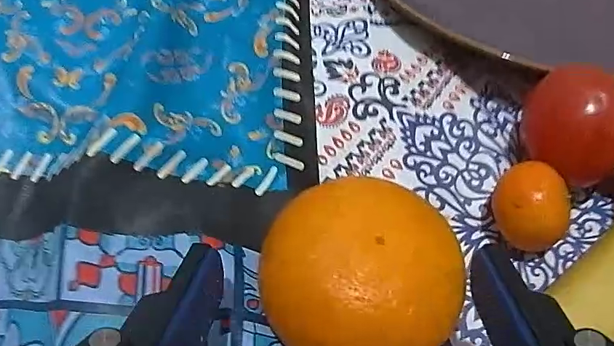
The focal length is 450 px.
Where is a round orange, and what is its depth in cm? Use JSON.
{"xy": [361, 269], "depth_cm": 11.2}
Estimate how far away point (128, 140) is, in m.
0.16
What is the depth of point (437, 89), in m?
0.20
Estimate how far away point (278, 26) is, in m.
0.21
